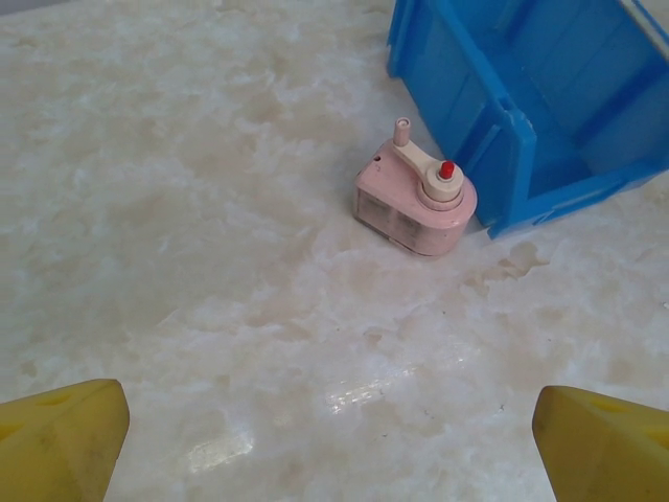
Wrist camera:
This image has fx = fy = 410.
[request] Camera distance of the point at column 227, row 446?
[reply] About 29.9 centimetres from the camera.
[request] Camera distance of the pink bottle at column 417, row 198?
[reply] About 29.8 centimetres from the camera.
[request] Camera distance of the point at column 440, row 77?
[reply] About 34.2 centimetres from the camera.
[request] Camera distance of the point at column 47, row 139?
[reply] About 38.0 centimetres from the camera.
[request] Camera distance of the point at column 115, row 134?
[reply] About 38.4 centimetres from the camera.
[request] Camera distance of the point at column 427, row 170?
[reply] About 28.7 centimetres from the camera.
